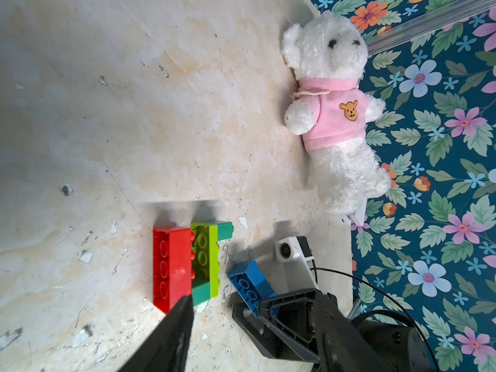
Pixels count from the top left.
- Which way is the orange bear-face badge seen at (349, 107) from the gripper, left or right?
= right
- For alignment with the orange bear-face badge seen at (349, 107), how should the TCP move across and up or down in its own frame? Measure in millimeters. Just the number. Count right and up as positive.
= (153, 43)
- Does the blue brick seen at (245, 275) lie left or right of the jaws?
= left
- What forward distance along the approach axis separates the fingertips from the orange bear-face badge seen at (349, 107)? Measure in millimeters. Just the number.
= 302
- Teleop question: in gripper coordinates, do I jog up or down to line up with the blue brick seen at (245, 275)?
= down
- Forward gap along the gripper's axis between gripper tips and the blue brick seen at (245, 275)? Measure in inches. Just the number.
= 4.3
